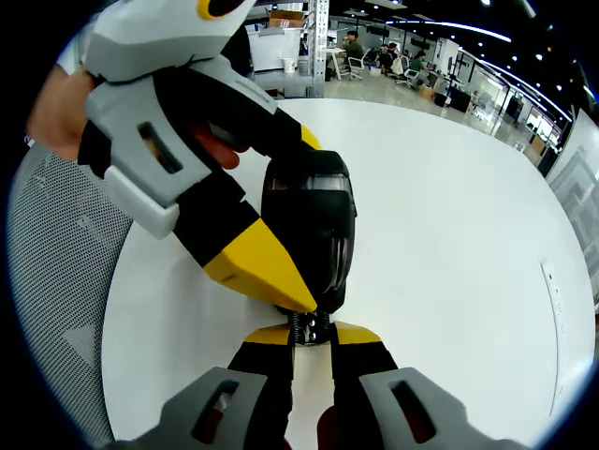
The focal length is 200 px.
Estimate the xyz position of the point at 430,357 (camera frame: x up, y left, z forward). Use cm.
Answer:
(-9.8, -9.5, 10.7)

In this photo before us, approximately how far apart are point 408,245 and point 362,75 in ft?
18.160

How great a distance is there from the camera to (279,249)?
70 mm

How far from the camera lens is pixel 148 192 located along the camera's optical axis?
0.041 metres

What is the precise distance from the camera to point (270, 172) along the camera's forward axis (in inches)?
3.59

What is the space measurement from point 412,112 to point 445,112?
4.209 m

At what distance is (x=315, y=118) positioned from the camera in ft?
1.019

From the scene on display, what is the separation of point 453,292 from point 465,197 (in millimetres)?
149

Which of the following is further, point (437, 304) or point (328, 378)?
point (437, 304)

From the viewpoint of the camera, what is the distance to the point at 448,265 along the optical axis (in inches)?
5.98

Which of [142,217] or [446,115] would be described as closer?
[142,217]

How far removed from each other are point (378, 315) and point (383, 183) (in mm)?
146

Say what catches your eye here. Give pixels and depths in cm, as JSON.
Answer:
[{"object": "case", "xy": [314, 226], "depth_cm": 7.9}]

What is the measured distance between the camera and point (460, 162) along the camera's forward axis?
10.12 inches

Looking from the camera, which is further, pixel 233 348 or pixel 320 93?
pixel 320 93

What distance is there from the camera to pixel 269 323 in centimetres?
12.8

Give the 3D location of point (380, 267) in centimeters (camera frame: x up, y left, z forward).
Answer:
(-3.1, -6.0, 15.3)

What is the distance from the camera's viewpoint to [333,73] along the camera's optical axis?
3547mm
